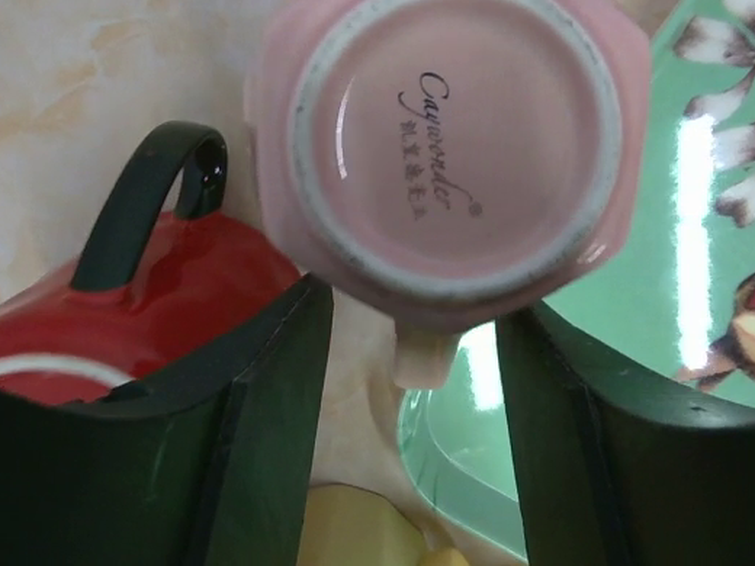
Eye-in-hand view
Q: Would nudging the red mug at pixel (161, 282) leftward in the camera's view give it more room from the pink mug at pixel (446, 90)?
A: yes
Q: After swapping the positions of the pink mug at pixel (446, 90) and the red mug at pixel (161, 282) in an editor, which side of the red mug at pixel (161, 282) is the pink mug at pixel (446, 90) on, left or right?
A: left
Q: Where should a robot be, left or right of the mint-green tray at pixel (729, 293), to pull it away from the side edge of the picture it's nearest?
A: left
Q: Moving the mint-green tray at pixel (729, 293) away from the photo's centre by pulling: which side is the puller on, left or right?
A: right
